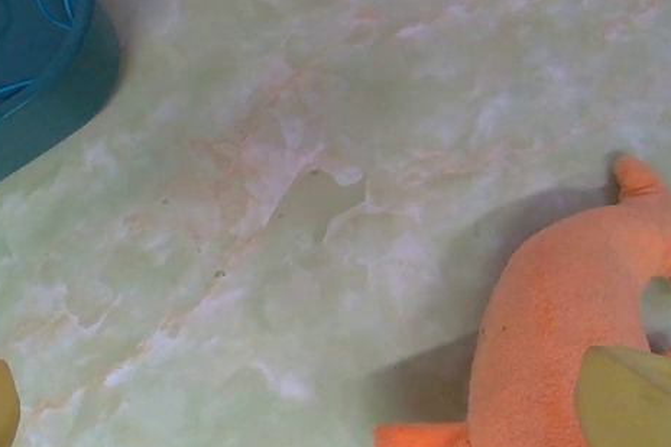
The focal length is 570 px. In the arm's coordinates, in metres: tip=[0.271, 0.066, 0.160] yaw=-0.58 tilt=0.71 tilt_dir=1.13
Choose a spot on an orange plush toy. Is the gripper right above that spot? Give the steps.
Orange plush toy: at (570, 334)
Going straight down, the gripper lands at: (336, 341)
Gap right in the image ≈ 0.079 m
Gap up in the image ≈ 0.002 m
Image right, in the arm's axes = (cos(yaw), sin(yaw)) = (cos(-0.58), sin(-0.58)) = (0.836, -0.548)
Image up, in the arm's axes = (-sin(yaw), cos(yaw)) = (0.548, 0.836)
Move = gap right × image right + gap up × image up = 0.079 × (0.836, -0.548) + 0.002 × (0.548, 0.836) = (0.067, -0.042) m
Target = tip + move = (0.271, 0.066) + (0.067, -0.042) = (0.338, 0.024) m
Length of the move = √(0.067² + (-0.042)²) = 0.079 m
Lined up (within 0.02 m)? 0.079 ≥ 0.02, so no
